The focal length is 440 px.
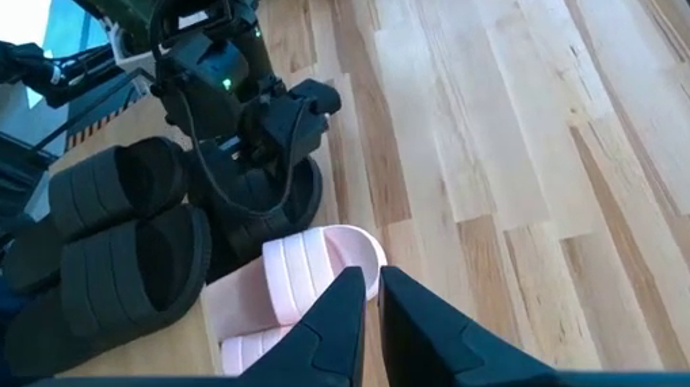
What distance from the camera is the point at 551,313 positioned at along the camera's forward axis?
409mm

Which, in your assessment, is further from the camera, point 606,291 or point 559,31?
point 559,31

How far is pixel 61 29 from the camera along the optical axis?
2.57m

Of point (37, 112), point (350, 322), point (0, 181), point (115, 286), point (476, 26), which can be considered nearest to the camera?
point (350, 322)

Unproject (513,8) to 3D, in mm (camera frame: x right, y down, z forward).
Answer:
(204, -225, 546)

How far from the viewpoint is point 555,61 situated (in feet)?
1.64

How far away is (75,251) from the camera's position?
0.39 m

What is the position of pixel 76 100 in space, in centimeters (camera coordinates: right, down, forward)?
(-54.4, -18.8, 87.6)

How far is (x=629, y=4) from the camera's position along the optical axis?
0.49m

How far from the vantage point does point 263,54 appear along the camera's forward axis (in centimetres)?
38.6

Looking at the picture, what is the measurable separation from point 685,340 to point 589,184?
0.510ft

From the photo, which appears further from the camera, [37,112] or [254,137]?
[37,112]

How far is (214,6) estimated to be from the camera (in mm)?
368

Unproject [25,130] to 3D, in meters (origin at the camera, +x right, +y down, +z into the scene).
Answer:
(-1.748, -0.344, 2.342)

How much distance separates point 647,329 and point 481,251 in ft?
0.50

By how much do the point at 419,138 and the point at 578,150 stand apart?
6.65 inches

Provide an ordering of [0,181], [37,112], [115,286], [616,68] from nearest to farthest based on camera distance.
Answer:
[115,286], [616,68], [0,181], [37,112]

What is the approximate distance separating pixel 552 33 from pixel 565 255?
0.26m

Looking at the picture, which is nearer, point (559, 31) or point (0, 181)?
point (559, 31)

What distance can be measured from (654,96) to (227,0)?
0.41m

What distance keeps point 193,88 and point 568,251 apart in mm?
371

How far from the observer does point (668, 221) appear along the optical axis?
0.40m

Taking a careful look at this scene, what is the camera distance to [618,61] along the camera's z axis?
1.544ft
